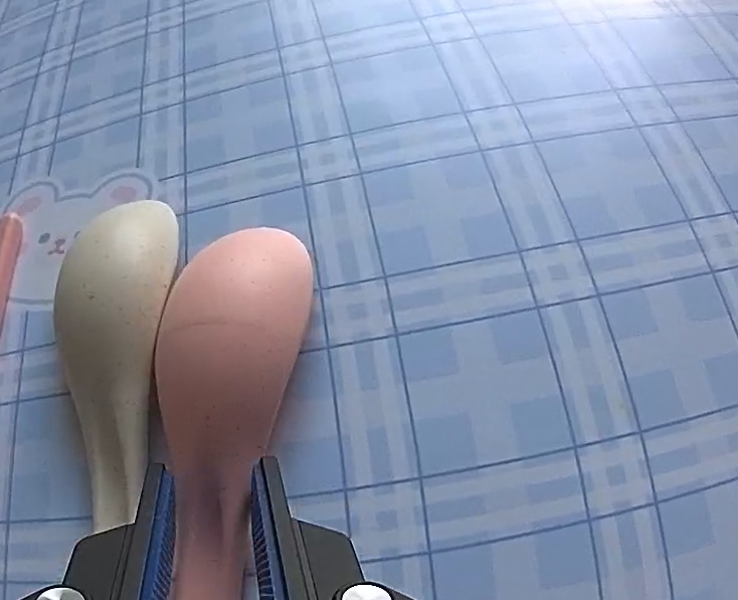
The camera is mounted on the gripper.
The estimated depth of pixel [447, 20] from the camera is 202 mm.
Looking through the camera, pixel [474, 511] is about 124 mm away.
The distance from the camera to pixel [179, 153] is 185 mm.
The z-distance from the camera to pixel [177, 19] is 225 mm.
